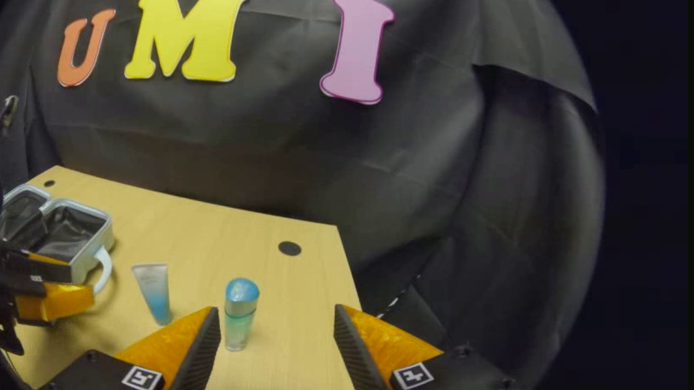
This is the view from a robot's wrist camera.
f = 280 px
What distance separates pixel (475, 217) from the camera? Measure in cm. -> 76.6 cm
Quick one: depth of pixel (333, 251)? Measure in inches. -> 26.1 in
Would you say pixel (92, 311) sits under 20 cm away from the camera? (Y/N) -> N
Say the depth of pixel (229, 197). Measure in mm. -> 691 mm
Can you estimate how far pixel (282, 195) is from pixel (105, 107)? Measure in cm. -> 62.9 cm
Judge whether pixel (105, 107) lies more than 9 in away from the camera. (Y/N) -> Y
